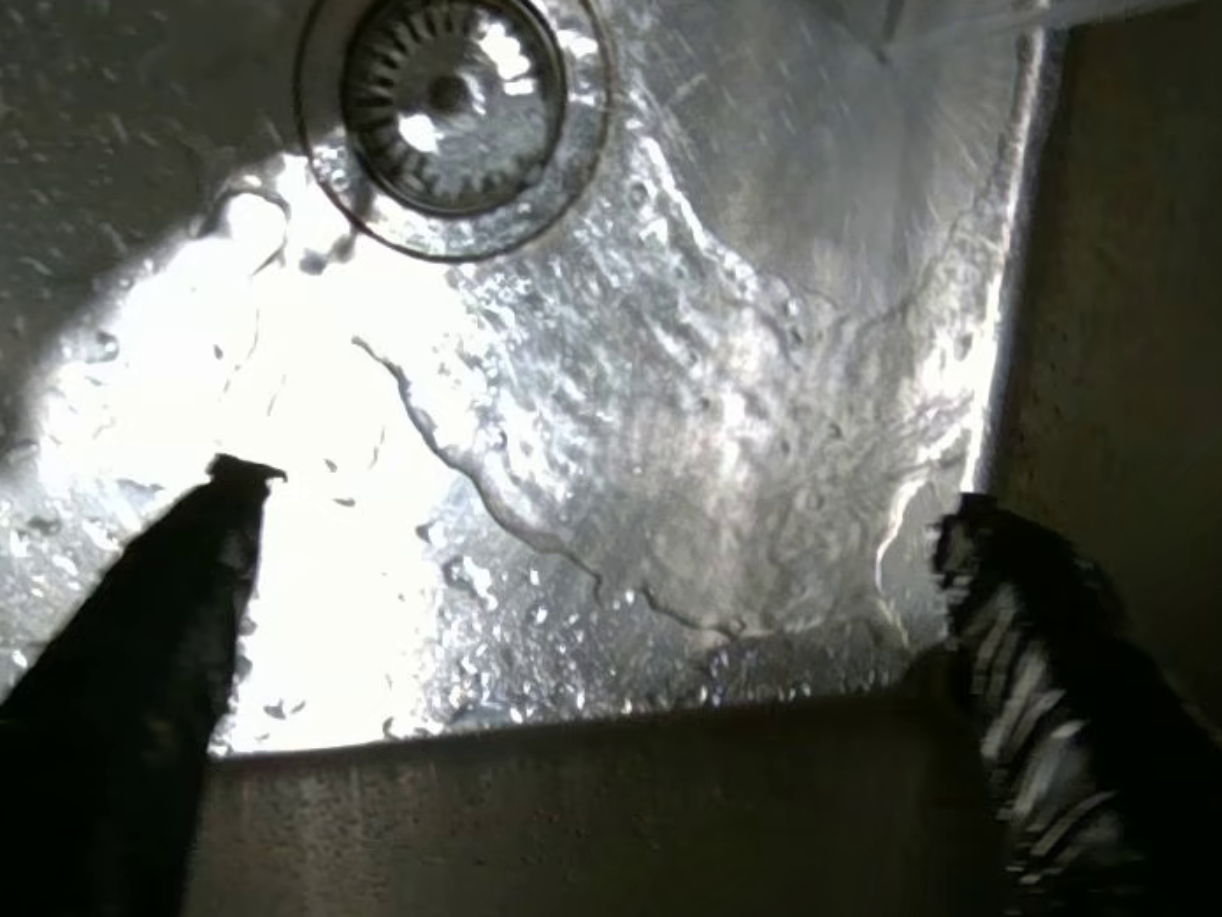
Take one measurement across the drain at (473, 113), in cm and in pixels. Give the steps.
Actual size ≈ 11.3 cm
Edge pixels: (301, 113), (606, 113)
Apparent size = 606 − 301 = 305 px
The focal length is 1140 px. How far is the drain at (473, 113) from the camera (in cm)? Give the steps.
Depth = focal length × actual size ÷ apparent size = 1140 × 11.3 ÷ 305 = 42.2 cm
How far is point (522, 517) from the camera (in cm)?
49.1
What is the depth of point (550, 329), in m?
0.457
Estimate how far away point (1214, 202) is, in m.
0.358
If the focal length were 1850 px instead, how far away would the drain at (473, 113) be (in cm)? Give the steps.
Depth = focal length × actual size ÷ apparent size = 1850 × 11.3 ÷ 305 = 68.5 cm
